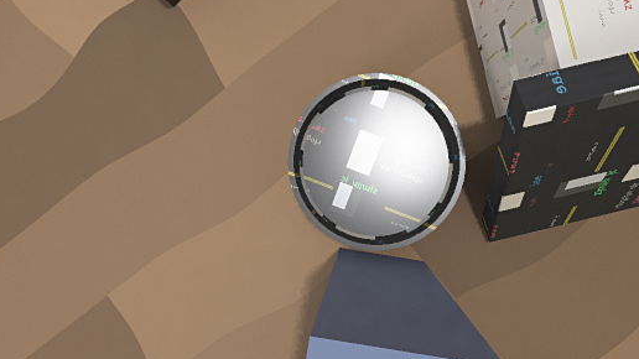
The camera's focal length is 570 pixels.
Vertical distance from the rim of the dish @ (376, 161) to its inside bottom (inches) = 0.9 in
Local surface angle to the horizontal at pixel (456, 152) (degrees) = 83 degrees
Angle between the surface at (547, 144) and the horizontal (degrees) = 64 degrees
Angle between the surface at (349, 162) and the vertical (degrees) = 90 degrees
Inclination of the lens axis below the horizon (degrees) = 86 degrees
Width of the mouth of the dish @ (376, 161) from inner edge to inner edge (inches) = 3.3 in
